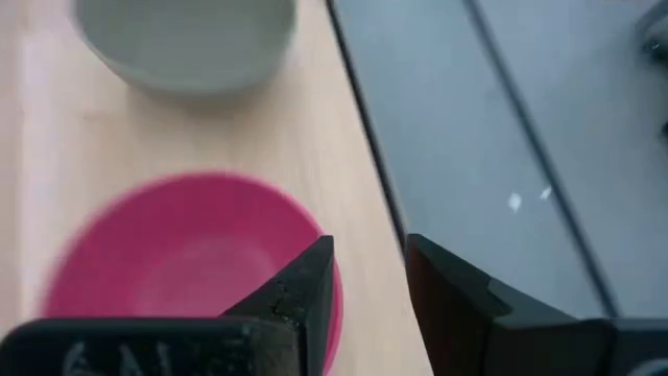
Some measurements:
<question>I want the one farther from the camera, the surface at (160, 253) or the surface at (13, 120).</question>
<answer>surface at (13, 120)</answer>
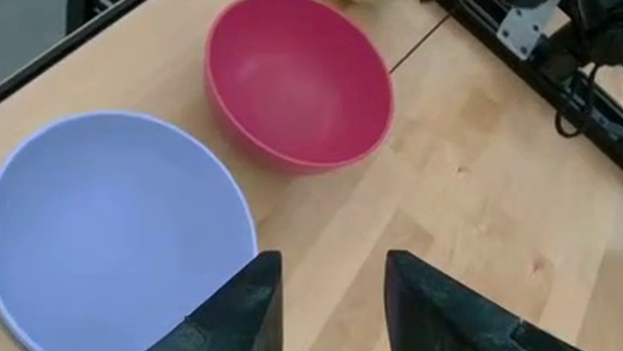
<question>I want the one farther from the camera, the surface at (264, 308) or the surface at (413, 78).</question>
<answer>surface at (413, 78)</answer>
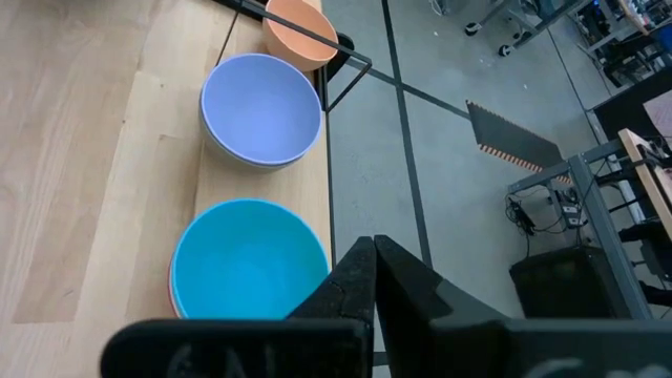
<question>I want the one farther from the camera, the surface at (301, 143) or the surface at (341, 107).</question>
<answer>surface at (341, 107)</answer>
